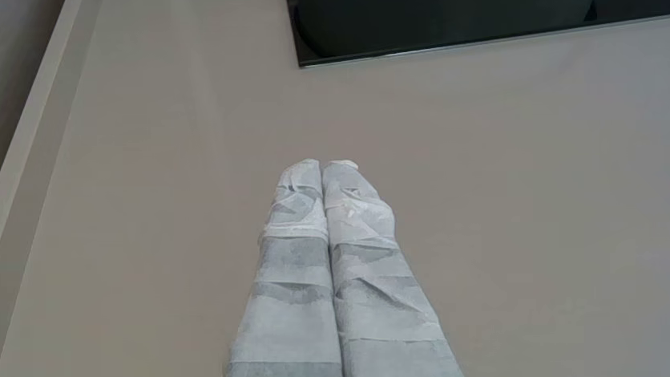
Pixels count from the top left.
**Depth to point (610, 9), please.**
41.5 cm

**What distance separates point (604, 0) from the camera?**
42.2 cm

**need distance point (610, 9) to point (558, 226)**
21.4 cm

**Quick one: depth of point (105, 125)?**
36.1 cm

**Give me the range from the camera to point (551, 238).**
28.5 cm

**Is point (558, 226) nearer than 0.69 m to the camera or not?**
yes

